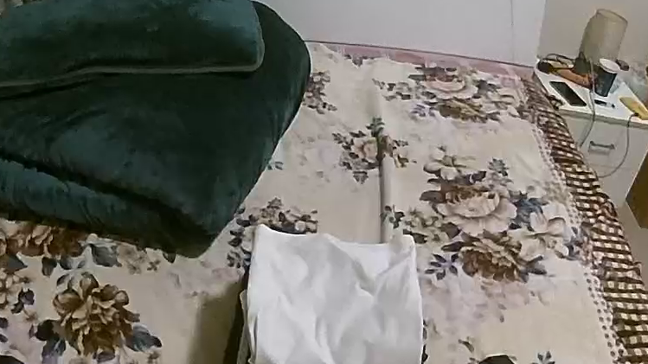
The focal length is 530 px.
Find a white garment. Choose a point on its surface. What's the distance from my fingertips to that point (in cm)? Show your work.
Where the fingertips would meet: pixel (247, 340), depth ≈ 13.1 cm
White garment: pixel (328, 305), depth ≈ 62.9 cm
Forward = object depth − fingertip depth = 62.9 − 13.1 = 49.8 cm
Right of the fingertips ≈ 9.8 cm
Down from the fingertips ≈ 9.0 cm
Distance = √(forward² + right² + down²) = √(49.8² + 9.8² + 9.0²) = 51.5 cm
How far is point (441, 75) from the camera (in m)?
1.457
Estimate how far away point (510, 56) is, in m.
1.570
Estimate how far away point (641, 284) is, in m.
0.831
